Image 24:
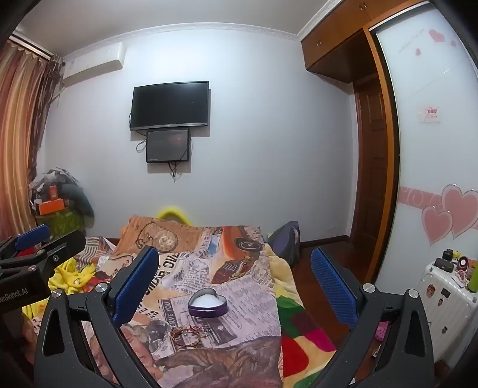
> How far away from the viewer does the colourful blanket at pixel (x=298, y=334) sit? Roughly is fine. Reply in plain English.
Roughly 1 ft from the viewpoint.
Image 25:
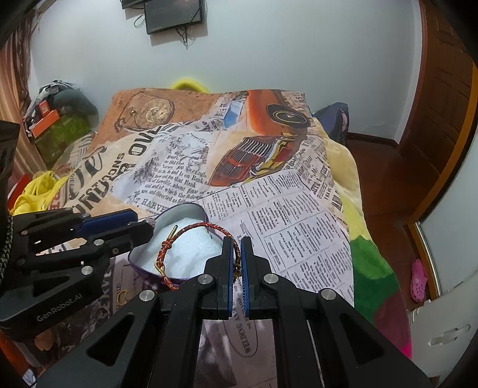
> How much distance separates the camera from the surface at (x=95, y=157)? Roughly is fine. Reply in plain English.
Roughly 1 ft.
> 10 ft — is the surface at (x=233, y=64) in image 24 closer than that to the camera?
yes
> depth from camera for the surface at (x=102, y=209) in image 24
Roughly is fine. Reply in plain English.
The depth is 5 ft.
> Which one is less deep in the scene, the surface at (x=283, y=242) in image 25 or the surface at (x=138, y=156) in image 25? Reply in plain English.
The surface at (x=283, y=242) in image 25 sits closer.
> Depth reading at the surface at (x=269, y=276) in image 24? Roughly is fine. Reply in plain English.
It's 2 ft away.
